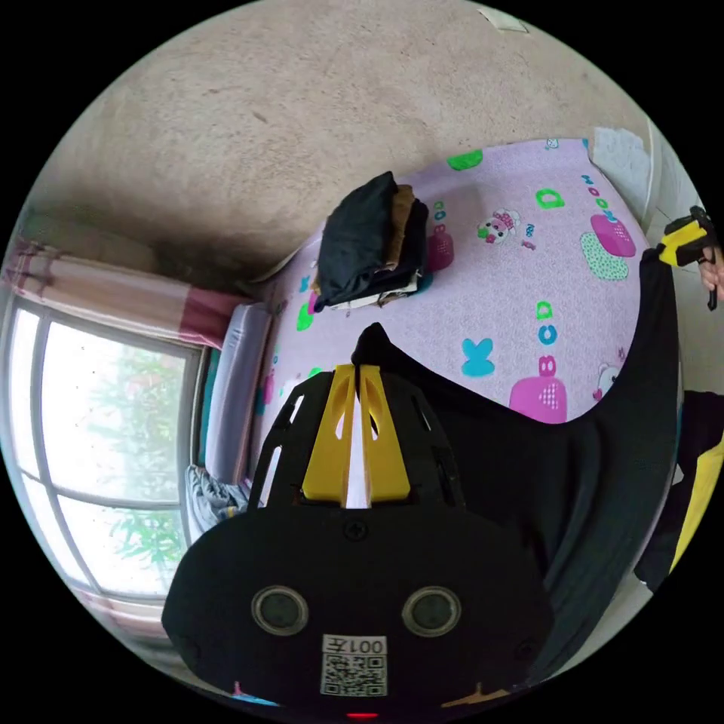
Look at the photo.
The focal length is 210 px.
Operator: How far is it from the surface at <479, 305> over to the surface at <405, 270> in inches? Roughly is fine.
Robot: roughly 8 inches
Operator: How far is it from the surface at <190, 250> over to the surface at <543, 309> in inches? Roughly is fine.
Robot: roughly 71 inches
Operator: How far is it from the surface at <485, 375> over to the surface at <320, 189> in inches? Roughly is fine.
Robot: roughly 35 inches
